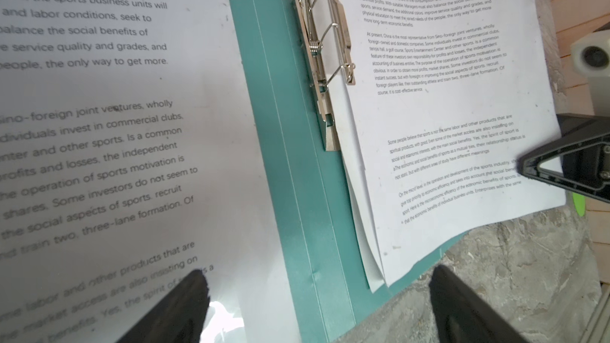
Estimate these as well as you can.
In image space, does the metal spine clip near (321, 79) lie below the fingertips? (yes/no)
No.
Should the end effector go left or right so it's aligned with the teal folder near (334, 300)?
Right.
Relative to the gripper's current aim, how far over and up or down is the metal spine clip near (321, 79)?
Right: 0.4 cm and up: 4.3 cm.
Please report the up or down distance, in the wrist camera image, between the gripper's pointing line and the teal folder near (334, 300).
Down: 6.9 cm.
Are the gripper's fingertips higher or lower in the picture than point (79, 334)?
Higher.
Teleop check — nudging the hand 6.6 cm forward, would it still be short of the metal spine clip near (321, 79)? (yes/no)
Yes.
